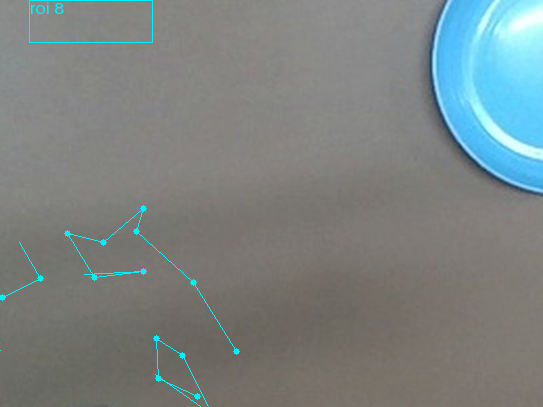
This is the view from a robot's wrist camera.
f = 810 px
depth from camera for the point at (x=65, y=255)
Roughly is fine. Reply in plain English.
It's about 27 inches away.
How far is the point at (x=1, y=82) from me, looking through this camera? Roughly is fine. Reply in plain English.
The depth is 27 inches.
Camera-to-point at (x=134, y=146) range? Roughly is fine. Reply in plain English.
It's about 26 inches away.
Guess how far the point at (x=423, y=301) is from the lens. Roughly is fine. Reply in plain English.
25 inches, roughly.
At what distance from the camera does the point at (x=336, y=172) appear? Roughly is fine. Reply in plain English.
25 inches.
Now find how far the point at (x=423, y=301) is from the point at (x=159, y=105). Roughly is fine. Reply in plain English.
About 10 inches, straight-line.
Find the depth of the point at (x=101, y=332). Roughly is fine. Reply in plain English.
Looks like 27 inches.
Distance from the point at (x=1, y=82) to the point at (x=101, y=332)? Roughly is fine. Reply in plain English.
Best guess: 9 inches.
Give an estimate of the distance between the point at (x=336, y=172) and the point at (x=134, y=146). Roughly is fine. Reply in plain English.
I get 6 inches.
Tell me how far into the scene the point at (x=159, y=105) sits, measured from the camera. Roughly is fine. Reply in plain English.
The point at (x=159, y=105) sits about 26 inches away.
